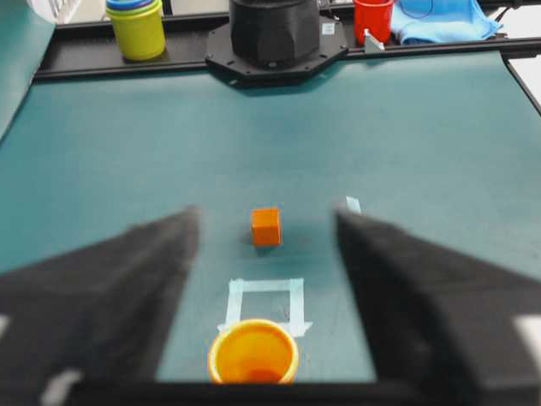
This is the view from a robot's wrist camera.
**Question:** Tell me the distance from the viewpoint to the cup located at (253, 353).
1) 18.7 centimeters
2) 37.4 centimeters
3) 75.0 centimeters
**Answer:** 2

**Question:** Which has the larger depth value, the point at (23, 182) or the point at (165, 263)?
1) the point at (23, 182)
2) the point at (165, 263)
**Answer:** 1

**Question:** Compute the depth of the point at (90, 195) in camera coordinates.
1) 60.1 centimeters
2) 41.8 centimeters
**Answer:** 1

**Question:** depth from camera for the point at (418, 253)
1) 43.2 centimeters
2) 22.2 centimeters
3) 11.4 centimeters
**Answer:** 3

